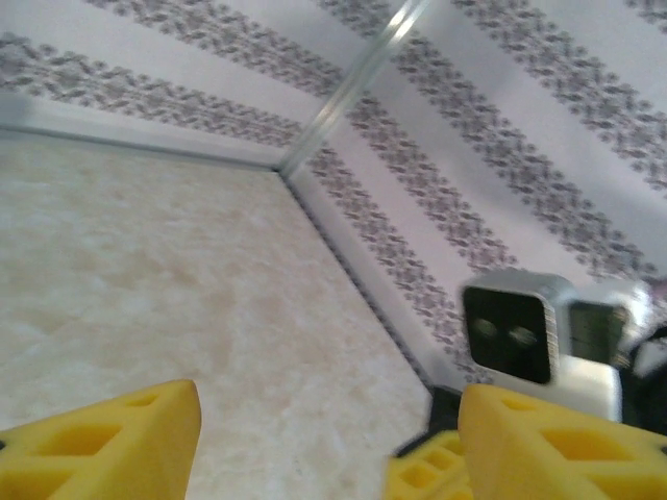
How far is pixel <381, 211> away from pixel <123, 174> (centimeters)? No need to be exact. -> 46 centimeters
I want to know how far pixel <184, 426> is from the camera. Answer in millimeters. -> It's roughly 85 millimeters from the lens.
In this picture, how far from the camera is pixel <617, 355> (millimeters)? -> Looks like 157 millimeters.
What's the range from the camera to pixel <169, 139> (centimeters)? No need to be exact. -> 68 centimeters, roughly.
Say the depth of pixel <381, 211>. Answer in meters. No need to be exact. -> That's 0.80 meters.
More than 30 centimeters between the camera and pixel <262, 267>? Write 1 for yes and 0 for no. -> 1
